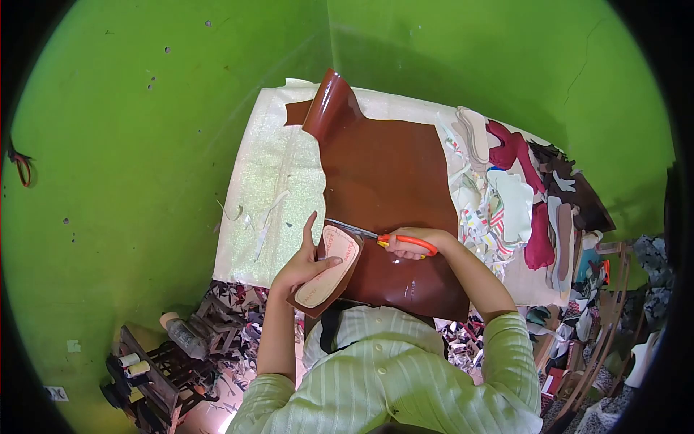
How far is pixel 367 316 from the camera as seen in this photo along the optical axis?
407mm

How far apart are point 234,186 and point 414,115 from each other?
549mm

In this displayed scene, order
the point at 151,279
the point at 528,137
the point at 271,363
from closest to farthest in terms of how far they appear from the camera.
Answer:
the point at 271,363 < the point at 528,137 < the point at 151,279

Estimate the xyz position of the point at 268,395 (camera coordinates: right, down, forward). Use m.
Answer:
(-0.106, 0.258, 0.235)

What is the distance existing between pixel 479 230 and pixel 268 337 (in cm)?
55.9

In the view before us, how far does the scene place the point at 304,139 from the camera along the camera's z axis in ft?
1.93

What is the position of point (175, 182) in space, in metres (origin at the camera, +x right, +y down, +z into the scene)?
(-0.606, -0.130, 0.647)

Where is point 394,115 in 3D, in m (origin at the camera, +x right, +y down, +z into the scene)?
(0.152, -0.292, 0.576)

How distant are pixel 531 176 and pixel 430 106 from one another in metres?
0.41

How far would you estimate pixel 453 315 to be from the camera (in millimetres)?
464

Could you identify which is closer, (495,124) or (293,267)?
(293,267)

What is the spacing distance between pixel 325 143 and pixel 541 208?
0.69m

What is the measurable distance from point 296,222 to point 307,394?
1.339 ft

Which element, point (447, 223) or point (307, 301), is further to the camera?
point (447, 223)

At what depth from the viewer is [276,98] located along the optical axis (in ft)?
1.96

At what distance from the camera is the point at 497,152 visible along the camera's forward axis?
1.778ft

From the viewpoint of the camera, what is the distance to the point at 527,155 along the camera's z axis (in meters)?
0.54

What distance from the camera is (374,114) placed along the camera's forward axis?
1.911 feet

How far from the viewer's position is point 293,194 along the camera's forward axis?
0.56 m

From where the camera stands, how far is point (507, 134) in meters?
0.55

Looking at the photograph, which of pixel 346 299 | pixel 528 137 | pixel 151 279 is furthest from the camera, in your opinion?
pixel 151 279

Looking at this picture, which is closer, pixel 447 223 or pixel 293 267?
pixel 293 267

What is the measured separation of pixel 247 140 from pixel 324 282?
0.46 metres
